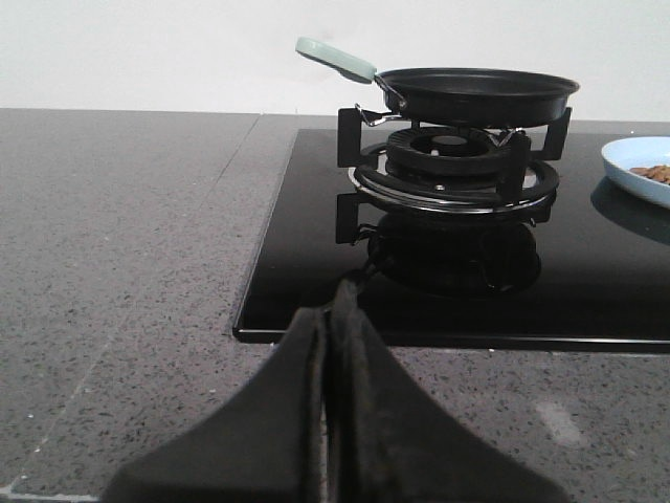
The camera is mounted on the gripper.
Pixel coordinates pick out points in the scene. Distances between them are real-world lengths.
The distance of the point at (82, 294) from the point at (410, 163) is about 26 centimetres.
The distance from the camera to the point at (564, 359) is 25 centimetres.
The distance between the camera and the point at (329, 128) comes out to 66 centimetres.
